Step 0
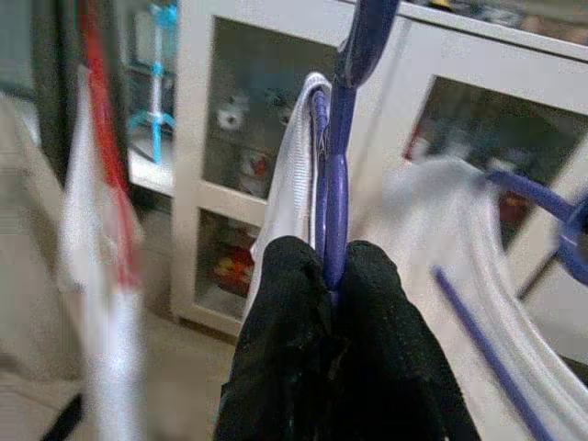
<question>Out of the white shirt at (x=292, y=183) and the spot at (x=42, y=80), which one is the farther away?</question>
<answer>The spot at (x=42, y=80).</answer>
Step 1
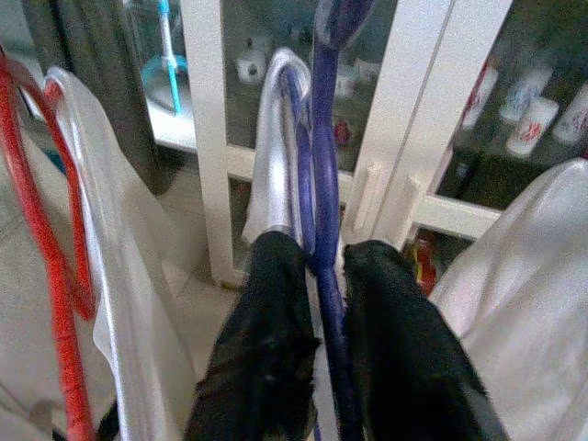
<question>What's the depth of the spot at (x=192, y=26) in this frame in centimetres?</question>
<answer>Roughly 52.7 cm.</answer>
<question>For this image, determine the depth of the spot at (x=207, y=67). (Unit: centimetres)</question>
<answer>Roughly 58.5 cm.</answer>
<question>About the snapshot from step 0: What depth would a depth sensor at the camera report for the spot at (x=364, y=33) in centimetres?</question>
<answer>Roughly 6.9 cm.</answer>
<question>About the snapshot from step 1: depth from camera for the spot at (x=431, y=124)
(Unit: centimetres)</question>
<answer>Roughly 54.3 cm.</answer>
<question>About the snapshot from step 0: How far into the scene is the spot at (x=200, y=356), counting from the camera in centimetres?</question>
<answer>Roughly 96.8 cm.</answer>
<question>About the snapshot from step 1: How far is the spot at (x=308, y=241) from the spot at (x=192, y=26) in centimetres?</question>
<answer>Roughly 53.2 cm.</answer>
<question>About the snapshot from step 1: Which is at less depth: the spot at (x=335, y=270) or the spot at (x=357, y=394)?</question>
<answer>The spot at (x=357, y=394).</answer>
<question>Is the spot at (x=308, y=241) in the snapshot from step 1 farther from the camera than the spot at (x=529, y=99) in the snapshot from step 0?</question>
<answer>No.</answer>
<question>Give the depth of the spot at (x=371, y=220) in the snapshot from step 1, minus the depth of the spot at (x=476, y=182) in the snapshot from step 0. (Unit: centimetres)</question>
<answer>50.9 cm.</answer>
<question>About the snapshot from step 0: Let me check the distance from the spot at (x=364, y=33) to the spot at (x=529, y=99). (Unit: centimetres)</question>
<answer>Roughly 58.6 cm.</answer>
